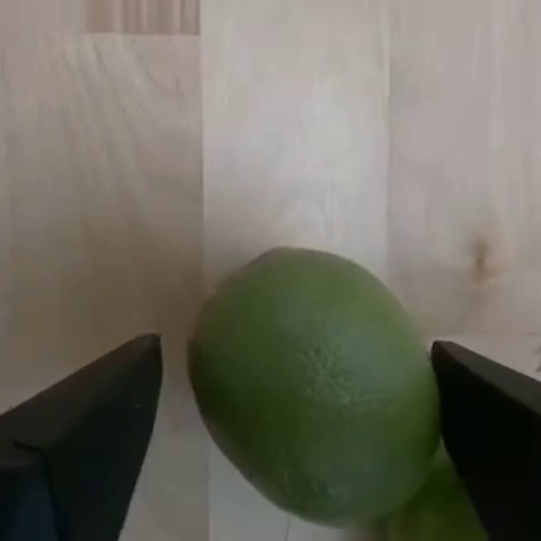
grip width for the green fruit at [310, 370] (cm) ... 4.4
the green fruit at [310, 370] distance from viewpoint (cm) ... 8.3
